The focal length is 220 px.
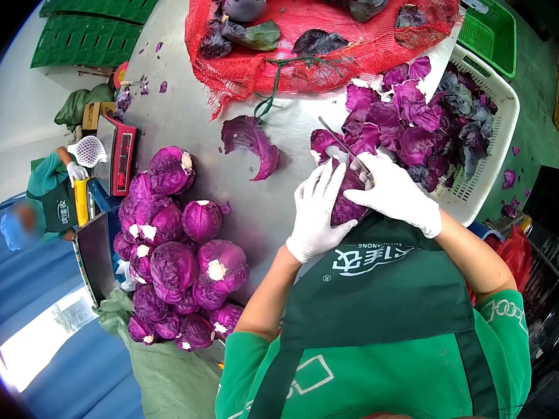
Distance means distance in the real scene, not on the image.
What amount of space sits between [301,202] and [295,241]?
0.216ft

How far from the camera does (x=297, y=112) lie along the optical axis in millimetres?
418

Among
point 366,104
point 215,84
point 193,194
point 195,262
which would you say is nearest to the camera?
point 366,104

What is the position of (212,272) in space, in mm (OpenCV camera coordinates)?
(-152, 141, 454)

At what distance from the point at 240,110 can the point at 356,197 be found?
345 millimetres

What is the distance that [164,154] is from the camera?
457mm

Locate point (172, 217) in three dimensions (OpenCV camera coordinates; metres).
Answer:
(-0.263, 0.019, 0.480)

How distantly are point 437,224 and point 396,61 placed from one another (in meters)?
0.287

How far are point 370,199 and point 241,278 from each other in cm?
34.6

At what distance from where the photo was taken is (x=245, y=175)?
1.671 ft

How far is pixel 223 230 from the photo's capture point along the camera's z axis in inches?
22.46

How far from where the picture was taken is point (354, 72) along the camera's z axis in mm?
315

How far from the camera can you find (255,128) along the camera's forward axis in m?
0.445

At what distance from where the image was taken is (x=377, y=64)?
0.282 meters

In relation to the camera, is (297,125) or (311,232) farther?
(297,125)

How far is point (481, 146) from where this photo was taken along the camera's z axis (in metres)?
0.503

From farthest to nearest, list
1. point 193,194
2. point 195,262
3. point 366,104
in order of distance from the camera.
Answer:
point 193,194 → point 195,262 → point 366,104

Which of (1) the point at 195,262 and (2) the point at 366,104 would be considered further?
(1) the point at 195,262

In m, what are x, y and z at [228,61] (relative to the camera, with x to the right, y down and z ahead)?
(-0.111, -0.302, 0.354)

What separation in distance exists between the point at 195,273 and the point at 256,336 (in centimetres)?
22.4

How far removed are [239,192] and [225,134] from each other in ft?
0.488

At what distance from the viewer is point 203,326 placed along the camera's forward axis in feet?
1.736
